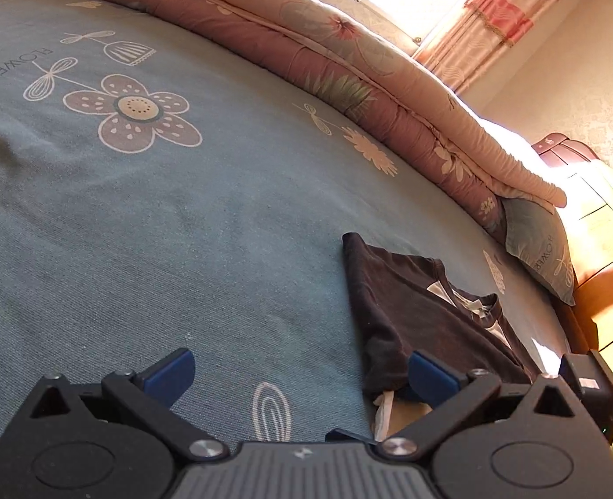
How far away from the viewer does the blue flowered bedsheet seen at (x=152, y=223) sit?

Approx. 23.1 cm

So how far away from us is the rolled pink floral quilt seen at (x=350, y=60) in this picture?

Approx. 67.9 cm

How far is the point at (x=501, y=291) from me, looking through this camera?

Approx. 61.7 cm

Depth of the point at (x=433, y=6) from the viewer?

Approx. 173.6 cm

